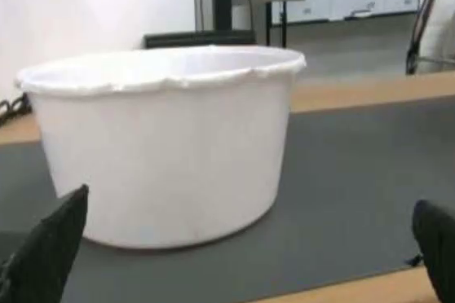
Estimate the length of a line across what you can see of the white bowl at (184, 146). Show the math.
Real size ~ 17.8 cm
Edge pixels: (47, 156), (283, 140)
Size in pixels = sqrt((283 - 47)**2 + (156 - 140)**2) = 237 px
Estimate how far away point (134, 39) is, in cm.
78.9
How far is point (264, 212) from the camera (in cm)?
32.6
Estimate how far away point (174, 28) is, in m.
0.800
